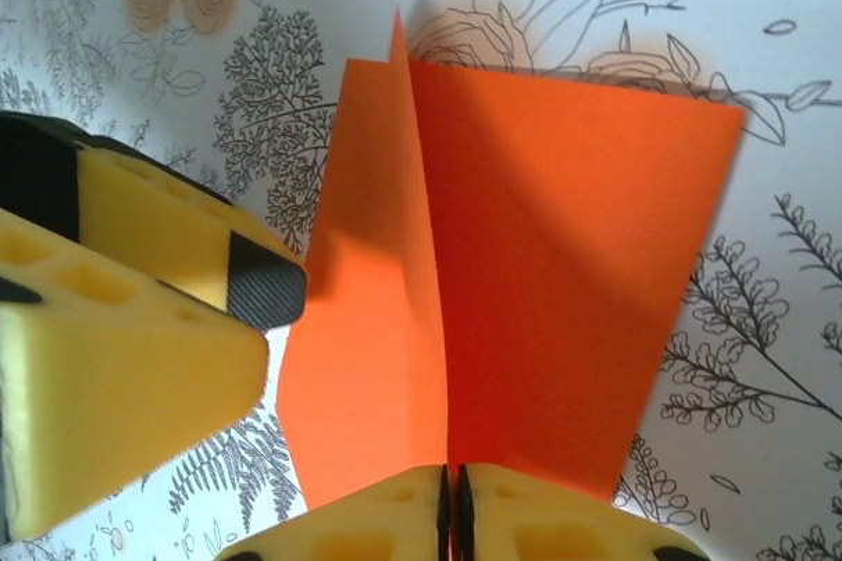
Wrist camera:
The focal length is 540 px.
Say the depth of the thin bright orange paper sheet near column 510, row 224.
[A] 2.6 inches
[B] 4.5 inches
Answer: [B]
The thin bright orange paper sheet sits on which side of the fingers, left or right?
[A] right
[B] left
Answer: [A]
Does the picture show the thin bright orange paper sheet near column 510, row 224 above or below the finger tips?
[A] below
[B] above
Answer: [B]
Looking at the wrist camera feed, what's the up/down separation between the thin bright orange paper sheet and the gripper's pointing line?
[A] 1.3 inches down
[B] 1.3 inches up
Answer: [B]
